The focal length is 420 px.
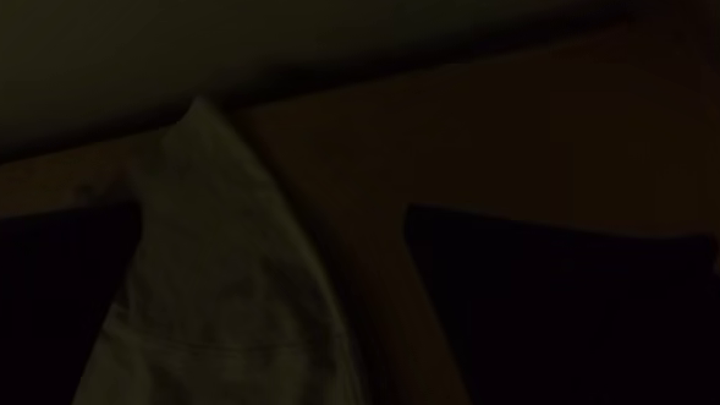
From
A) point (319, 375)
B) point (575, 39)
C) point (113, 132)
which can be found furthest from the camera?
point (113, 132)

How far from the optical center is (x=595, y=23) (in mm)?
264

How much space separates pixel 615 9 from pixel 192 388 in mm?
409

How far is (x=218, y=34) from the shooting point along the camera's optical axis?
0.243 m

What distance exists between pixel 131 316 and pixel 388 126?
8.37 inches

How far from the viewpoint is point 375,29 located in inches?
10.54

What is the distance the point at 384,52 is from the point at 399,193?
0.368 feet

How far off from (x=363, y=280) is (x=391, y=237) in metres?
0.029

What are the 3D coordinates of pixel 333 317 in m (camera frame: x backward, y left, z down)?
(-0.232, 0.013, 0.065)

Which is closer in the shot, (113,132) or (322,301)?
(322,301)

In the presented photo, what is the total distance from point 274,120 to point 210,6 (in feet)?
0.286

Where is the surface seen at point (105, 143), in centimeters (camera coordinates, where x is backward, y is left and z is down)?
(-29.2, 20.3, -4.1)

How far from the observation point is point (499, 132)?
0.811 feet

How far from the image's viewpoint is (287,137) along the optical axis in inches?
10.59

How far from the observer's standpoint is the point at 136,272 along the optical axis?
10.17 inches

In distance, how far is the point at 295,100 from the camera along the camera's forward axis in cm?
27.5

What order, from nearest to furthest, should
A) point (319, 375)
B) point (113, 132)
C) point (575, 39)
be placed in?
point (319, 375)
point (575, 39)
point (113, 132)

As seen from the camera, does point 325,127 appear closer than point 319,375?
No

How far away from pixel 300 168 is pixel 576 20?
0.239 m

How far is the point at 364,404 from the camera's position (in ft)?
0.709

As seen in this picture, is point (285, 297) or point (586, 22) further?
point (586, 22)

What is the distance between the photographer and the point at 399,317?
23.0 cm

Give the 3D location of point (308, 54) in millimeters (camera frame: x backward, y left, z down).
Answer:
(-279, 35, -103)
